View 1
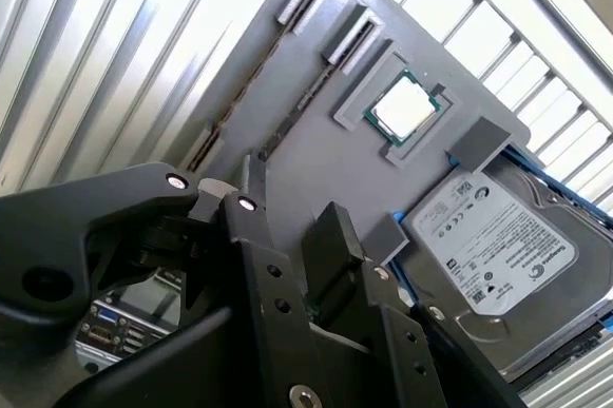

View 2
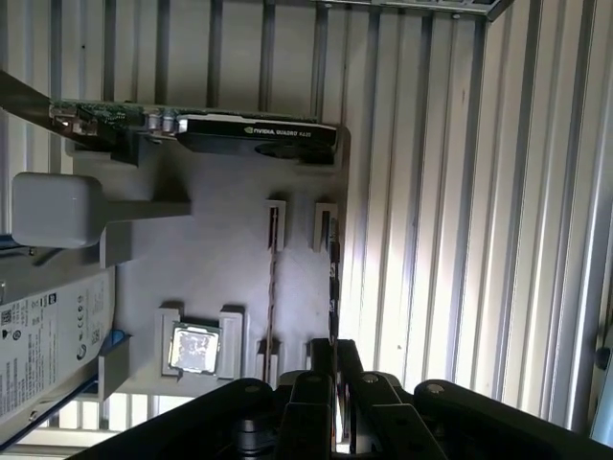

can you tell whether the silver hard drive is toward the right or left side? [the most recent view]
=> left
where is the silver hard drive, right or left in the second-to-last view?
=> right
